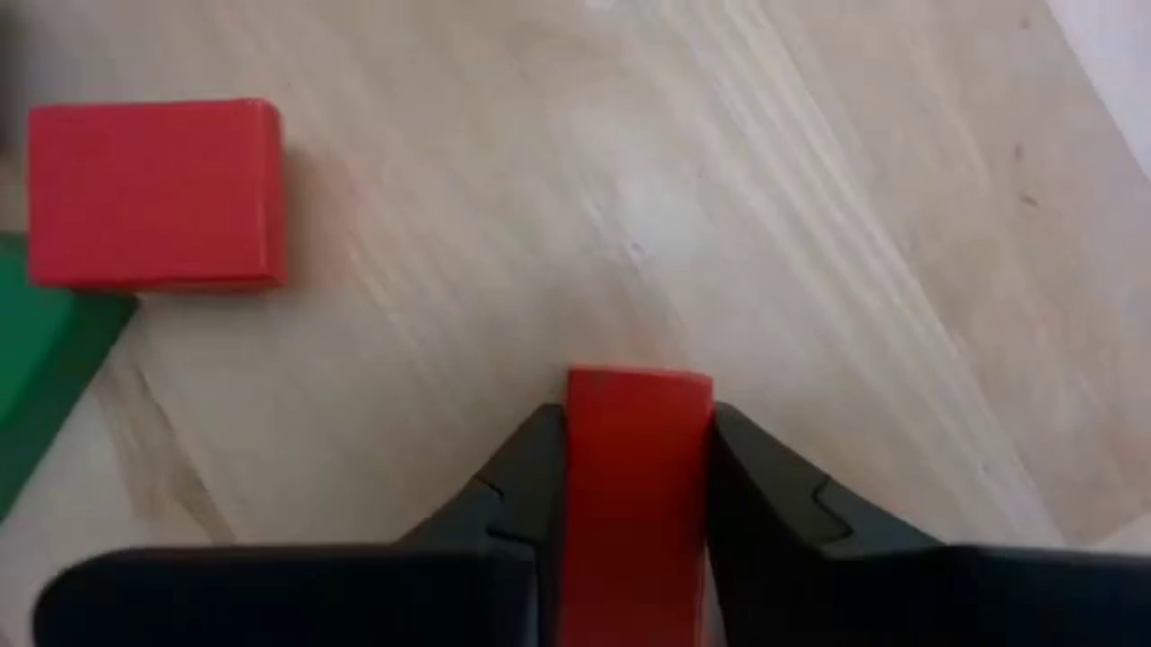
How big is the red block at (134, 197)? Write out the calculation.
True size ≈ 3.8 cm
Edge pixels: (29, 201), (280, 193)
Apparent size = √((280 − 29)² + (201 − 193)²) = 251 px
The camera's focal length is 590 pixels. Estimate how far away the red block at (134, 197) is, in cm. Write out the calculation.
Distance = focal length × true size ÷ apparent size = 590 × 3.8 ÷ 251 = 8.9 cm
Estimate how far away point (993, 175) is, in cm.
10.7
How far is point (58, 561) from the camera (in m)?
0.109
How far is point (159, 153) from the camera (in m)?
0.091
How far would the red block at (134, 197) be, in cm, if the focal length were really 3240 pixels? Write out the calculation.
Distance = focal length × true size ÷ apparent size = 3240 × 3.8 ÷ 251 = 49.1 cm
